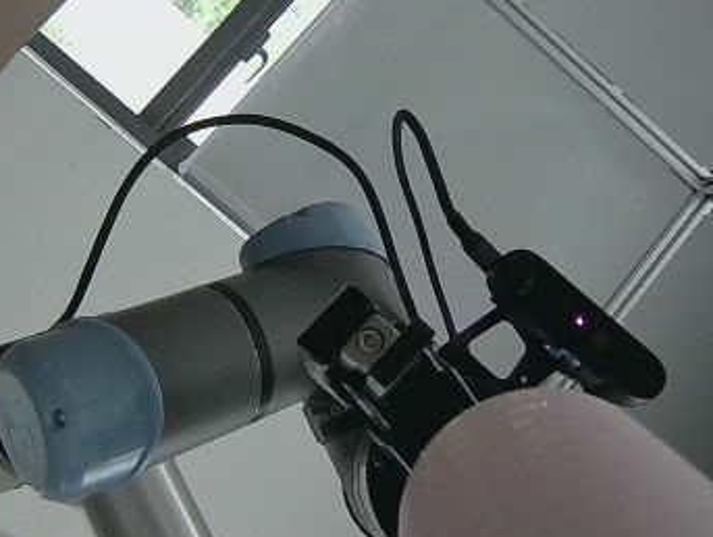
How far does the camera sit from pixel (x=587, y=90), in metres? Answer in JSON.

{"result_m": 1.471}

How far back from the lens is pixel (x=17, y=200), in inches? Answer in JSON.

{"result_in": 94.5}

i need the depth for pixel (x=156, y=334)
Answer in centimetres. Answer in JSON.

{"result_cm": 49.7}

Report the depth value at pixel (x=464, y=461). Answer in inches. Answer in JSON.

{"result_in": 7.3}

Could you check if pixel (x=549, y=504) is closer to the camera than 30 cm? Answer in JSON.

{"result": true}

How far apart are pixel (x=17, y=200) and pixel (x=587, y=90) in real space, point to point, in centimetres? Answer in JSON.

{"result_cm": 152.0}

